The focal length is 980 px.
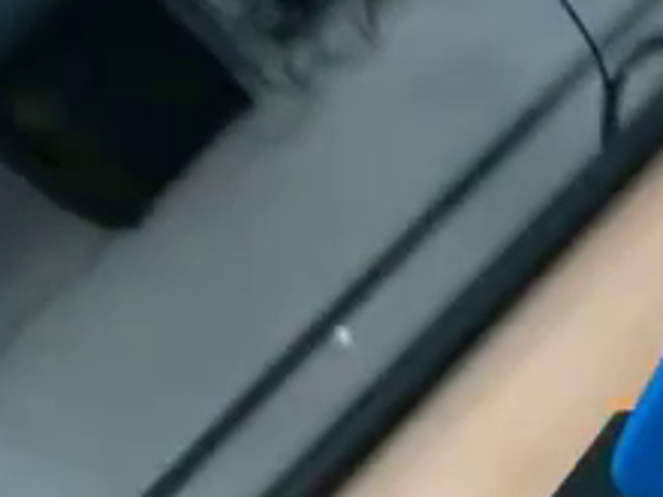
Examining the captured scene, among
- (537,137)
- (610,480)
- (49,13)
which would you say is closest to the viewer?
(610,480)

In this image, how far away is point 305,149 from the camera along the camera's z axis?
92.08 inches

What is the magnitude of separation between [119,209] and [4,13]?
1.609 feet

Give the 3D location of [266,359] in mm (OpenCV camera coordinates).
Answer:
(-113, 217, 1971)

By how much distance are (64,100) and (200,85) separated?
30.4 cm

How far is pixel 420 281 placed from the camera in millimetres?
1840

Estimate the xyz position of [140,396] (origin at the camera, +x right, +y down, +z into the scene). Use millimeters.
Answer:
(-372, 304, 2139)

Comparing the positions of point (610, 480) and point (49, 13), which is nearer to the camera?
point (610, 480)

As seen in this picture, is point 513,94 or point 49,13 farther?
point 49,13

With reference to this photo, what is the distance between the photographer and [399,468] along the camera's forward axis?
0.44 meters

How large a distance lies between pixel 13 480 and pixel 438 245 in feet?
3.38

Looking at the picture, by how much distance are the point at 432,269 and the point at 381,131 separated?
0.47 m

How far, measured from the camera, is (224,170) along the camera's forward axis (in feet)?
8.14

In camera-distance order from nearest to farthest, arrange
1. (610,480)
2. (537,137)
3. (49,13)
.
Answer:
(610,480), (537,137), (49,13)

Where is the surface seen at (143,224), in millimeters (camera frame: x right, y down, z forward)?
(-431, -55, 2553)

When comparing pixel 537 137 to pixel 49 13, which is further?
pixel 49 13

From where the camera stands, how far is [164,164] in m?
2.52

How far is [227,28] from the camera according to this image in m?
2.72

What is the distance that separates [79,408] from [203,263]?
1.294ft

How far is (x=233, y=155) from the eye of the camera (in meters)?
2.50

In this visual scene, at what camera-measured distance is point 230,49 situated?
2.59 metres

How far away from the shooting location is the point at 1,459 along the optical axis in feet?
7.52

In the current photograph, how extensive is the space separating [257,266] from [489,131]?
57.5 centimetres
